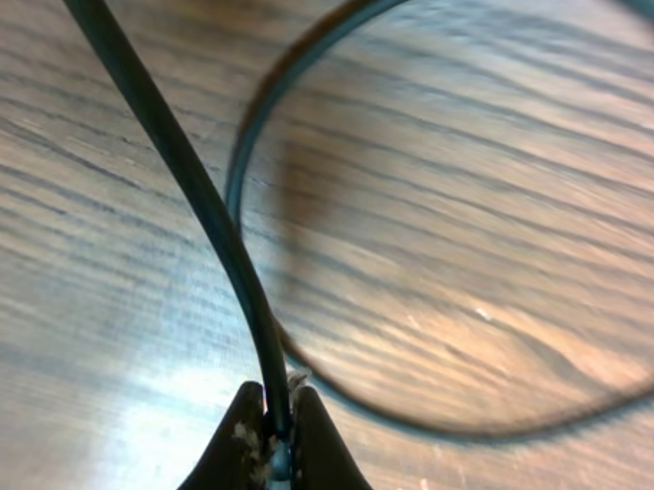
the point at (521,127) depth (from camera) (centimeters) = 10.4
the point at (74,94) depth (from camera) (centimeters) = 9.2
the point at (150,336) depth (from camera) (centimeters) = 13.1
